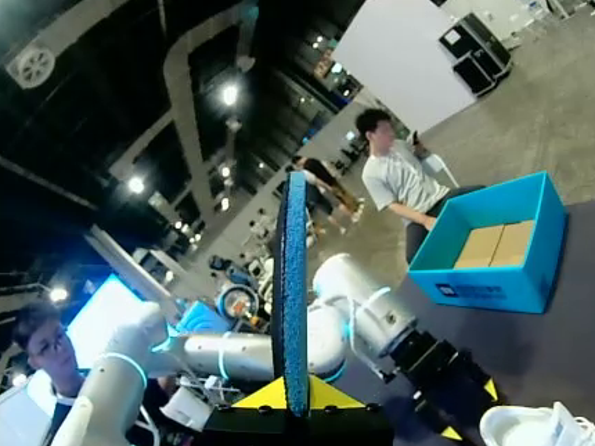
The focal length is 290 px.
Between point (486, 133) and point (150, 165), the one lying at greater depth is point (150, 165).
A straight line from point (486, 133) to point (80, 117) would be 6.34m long.
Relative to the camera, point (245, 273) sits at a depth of 3.51m.
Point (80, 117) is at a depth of 3.87m.
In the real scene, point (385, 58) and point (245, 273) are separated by 5.03m, point to point.
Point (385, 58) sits 5.18m from the camera.
